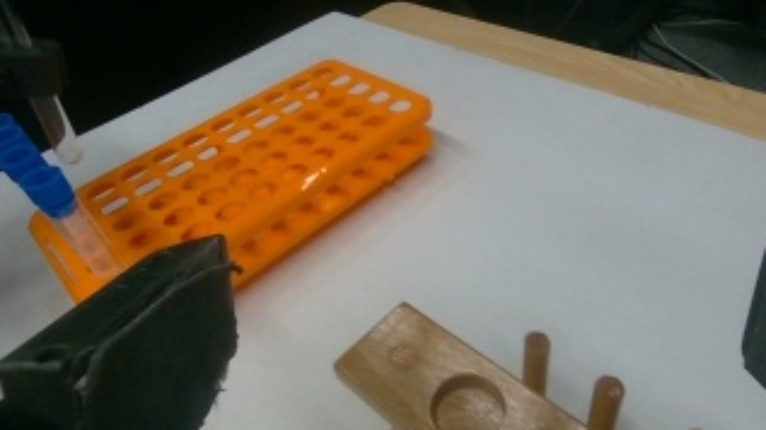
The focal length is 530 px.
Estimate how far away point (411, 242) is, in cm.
33.4
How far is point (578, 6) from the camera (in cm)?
148.8
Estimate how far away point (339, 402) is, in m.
0.26
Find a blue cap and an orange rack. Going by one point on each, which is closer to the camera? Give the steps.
Blue cap: pixel (44, 184), depth: about 21.9 cm
Orange rack: pixel (262, 172), depth: about 32.8 cm
Comparison: 21.9 < 32.8
Answer: blue cap
